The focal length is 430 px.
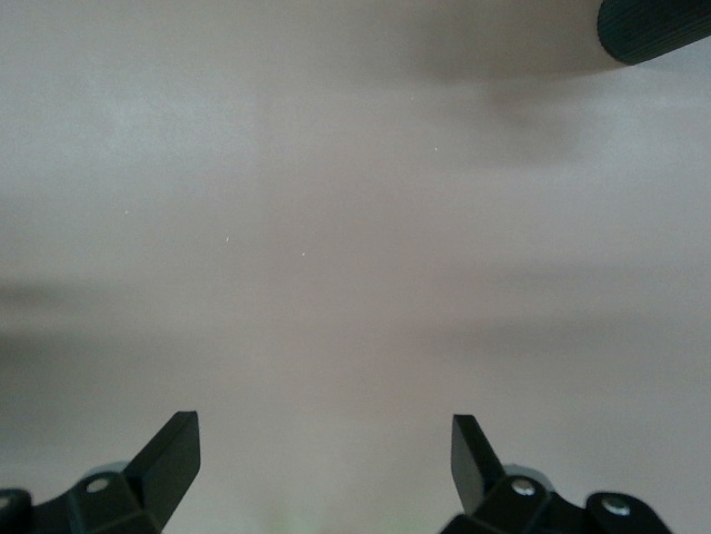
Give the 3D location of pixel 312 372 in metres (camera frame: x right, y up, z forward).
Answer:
(-0.062, -0.139, 0.581)

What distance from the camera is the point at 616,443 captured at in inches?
23.64

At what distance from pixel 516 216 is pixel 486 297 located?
0.360 feet

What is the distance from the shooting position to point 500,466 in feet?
0.38

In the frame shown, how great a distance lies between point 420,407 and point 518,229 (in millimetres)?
271

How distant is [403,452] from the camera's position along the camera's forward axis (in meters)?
0.60

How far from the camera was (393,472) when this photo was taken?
2.007 feet

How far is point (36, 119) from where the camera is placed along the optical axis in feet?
1.69

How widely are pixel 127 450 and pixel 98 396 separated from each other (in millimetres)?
88

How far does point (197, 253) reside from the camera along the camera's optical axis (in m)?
0.55

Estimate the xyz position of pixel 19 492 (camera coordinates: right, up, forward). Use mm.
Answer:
(-107, -70, 135)

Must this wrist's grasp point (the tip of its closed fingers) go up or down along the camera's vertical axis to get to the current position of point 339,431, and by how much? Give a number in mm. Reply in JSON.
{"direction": "down", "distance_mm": 166}

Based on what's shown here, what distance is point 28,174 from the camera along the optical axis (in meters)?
0.53

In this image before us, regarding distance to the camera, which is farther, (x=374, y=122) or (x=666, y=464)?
(x=666, y=464)

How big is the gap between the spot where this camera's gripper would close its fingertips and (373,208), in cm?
39.7

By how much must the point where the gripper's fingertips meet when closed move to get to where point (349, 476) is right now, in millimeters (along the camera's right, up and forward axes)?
(-2, -238, 449)

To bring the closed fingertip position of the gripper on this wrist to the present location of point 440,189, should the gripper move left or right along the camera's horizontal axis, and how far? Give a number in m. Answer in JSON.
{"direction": "right", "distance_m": 0.112}

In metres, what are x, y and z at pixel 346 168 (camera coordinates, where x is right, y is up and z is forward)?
(-0.015, 0.122, 0.526)

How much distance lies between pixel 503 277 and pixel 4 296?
653mm

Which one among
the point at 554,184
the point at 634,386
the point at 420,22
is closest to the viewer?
the point at 420,22

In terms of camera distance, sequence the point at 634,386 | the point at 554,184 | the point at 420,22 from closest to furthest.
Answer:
1. the point at 420,22
2. the point at 554,184
3. the point at 634,386

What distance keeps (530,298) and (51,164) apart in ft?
2.06

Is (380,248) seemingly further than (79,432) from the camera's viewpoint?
No

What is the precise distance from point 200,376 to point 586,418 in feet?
1.75

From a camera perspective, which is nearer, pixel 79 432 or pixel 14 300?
pixel 14 300

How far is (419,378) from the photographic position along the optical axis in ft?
1.91

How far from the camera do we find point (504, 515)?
95mm
